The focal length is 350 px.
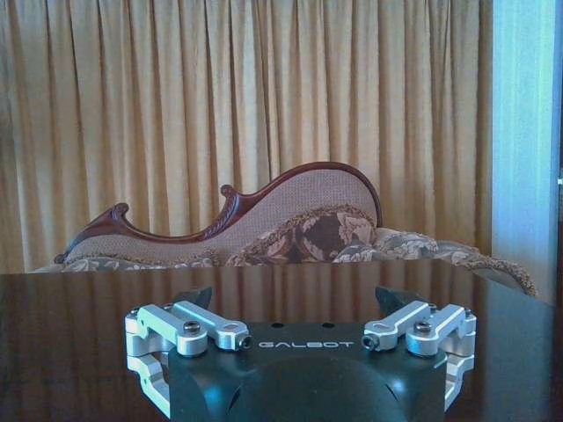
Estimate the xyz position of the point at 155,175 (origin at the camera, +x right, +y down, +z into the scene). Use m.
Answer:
(-0.822, -0.255, 2.306)

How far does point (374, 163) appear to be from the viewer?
7.765 feet

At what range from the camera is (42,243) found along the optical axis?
7.547ft

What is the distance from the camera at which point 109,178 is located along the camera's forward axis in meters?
2.306

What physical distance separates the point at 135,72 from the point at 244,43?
0.745 m

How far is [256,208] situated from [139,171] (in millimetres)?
983

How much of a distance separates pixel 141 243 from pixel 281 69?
4.724 feet

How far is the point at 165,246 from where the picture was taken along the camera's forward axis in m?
1.775

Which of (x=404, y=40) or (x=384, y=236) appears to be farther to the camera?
(x=404, y=40)

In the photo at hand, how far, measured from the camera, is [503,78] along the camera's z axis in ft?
6.145

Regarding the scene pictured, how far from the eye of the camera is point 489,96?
7.727ft

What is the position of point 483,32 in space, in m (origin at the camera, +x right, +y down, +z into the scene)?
(1.407, -1.243, 2.335)

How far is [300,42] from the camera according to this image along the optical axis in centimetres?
232.4

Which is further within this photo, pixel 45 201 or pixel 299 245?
pixel 45 201

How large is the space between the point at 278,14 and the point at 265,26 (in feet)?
0.411

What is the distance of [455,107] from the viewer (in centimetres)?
239.1

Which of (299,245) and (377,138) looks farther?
(377,138)

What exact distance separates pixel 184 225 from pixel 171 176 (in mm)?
341

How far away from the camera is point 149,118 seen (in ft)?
7.469

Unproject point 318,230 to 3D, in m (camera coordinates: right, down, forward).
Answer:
(0.180, 0.078, 1.543)

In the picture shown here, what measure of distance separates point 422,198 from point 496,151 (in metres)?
0.549
